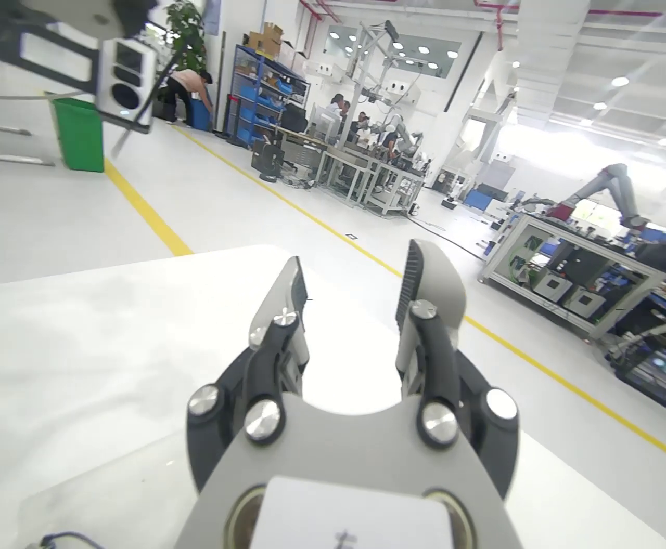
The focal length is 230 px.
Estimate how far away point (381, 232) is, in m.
3.30
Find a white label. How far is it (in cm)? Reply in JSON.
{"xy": [302, 513], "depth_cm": 4.3}
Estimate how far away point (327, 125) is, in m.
4.13
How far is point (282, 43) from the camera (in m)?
4.21
